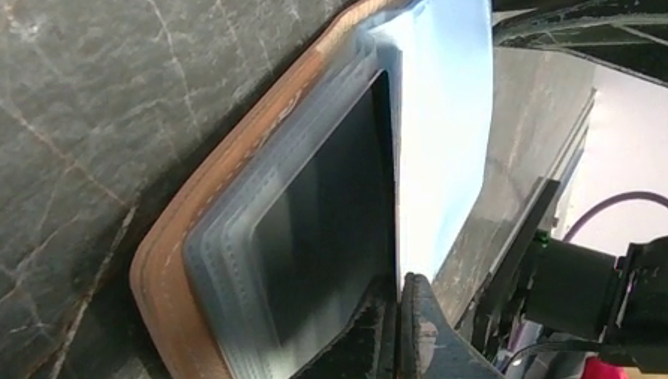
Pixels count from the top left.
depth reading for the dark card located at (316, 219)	5 in
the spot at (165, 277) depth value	4 in
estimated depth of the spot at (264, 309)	5 in
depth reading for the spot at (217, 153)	4 in
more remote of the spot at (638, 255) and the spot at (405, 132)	the spot at (638, 255)
